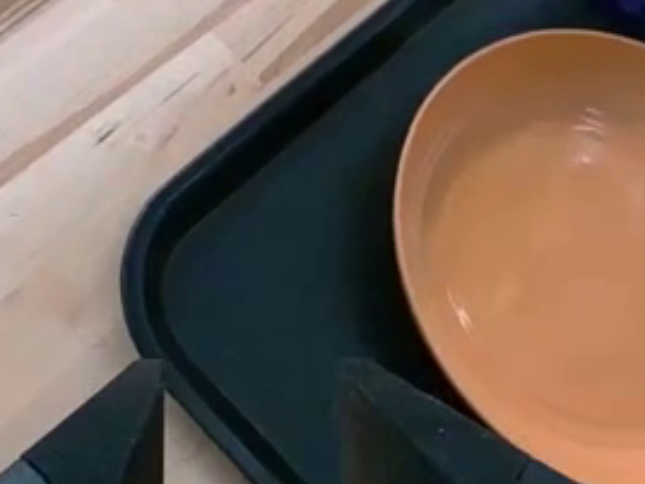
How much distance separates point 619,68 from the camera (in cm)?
47.4

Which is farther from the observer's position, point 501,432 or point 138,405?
point 501,432

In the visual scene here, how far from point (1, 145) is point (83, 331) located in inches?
4.03

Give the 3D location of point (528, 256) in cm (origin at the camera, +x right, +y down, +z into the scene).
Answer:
(10.6, 0.8, 43.8)

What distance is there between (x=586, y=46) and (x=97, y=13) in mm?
269

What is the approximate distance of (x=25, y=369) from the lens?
0.337 meters

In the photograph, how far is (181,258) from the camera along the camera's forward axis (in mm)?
377

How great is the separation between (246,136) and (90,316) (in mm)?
117

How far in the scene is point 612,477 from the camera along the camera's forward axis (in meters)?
0.378

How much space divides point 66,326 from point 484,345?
0.207 meters

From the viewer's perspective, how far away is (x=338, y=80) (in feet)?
1.400

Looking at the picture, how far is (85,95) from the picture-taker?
39.1 cm

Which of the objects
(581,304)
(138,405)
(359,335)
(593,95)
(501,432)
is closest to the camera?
(138,405)

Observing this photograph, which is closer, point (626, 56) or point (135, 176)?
point (135, 176)

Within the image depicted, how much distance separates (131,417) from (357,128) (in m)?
0.365

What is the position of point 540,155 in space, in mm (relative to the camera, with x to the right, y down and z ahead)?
(118, -48, 461)

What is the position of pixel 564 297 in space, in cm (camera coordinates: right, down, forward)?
(12.5, 3.0, 43.7)

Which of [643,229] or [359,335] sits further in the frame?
[643,229]

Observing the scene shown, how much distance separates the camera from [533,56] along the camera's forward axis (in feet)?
1.481

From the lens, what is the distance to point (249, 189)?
40.2cm

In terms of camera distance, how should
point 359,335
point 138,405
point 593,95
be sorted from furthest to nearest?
point 593,95 → point 359,335 → point 138,405

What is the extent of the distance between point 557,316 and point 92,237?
24.4cm

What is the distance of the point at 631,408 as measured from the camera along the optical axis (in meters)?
0.426
